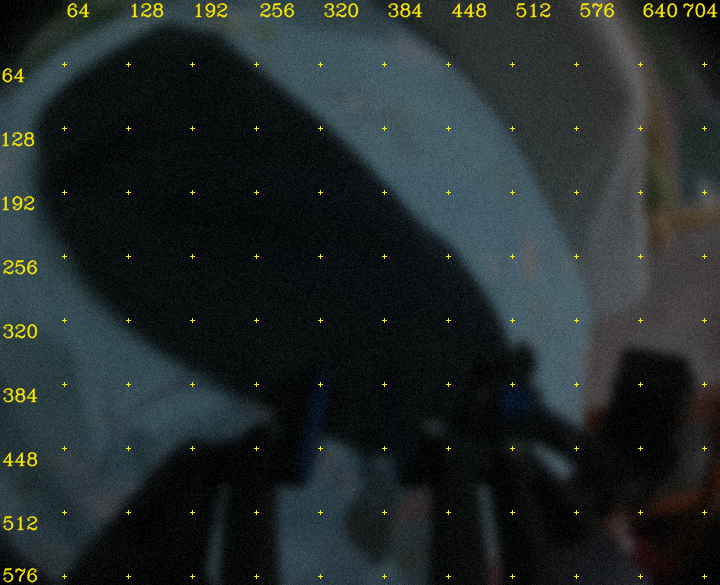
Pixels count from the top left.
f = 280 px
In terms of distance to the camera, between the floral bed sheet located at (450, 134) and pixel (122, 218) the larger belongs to the floral bed sheet located at (450, 134).
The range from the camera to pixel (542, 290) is 46cm.
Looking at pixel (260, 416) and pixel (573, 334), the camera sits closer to pixel (260, 416).
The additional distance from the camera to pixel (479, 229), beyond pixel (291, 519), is 20cm.
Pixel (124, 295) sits 9cm from the camera.
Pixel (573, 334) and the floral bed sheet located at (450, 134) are 61cm apart.
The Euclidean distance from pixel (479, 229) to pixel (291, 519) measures 36cm.
